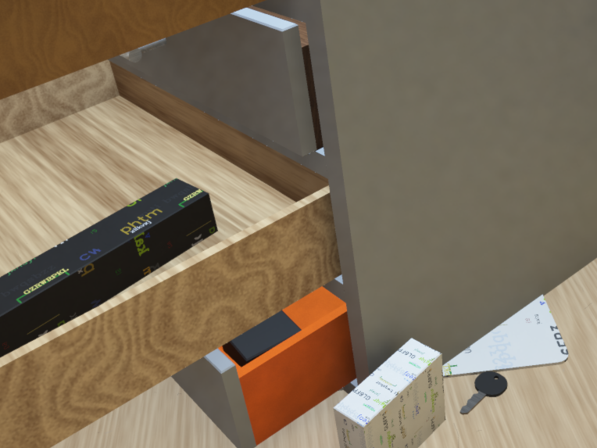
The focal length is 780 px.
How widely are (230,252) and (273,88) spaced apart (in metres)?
0.109

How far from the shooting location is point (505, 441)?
586 mm

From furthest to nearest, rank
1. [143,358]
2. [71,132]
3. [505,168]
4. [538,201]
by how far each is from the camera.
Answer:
[71,132] > [538,201] > [505,168] > [143,358]

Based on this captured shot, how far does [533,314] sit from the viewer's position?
0.691m

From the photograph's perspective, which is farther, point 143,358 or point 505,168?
point 505,168

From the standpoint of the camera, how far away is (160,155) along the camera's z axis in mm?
774

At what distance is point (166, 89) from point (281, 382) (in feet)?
0.898

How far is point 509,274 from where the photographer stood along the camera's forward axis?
2.177 feet

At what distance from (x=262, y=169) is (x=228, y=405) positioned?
0.223 m

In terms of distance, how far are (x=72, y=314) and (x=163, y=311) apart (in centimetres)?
11.3

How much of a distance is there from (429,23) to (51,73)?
237mm

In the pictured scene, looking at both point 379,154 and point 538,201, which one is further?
point 538,201

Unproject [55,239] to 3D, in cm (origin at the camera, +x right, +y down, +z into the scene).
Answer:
(-20.9, 1.3, 67.1)

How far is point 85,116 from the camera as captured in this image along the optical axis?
88.1 centimetres

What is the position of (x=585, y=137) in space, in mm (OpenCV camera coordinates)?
(241, -72, 655)

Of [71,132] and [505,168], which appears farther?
[71,132]

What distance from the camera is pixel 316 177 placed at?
2.024ft

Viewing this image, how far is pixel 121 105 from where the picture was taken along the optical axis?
890mm

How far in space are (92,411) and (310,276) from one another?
174 mm

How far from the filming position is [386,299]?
576mm

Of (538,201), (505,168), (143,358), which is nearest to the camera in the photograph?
(143,358)

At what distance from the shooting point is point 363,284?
0.554 m

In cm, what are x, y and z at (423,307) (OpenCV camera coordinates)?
(9.7, 6.5, 60.7)
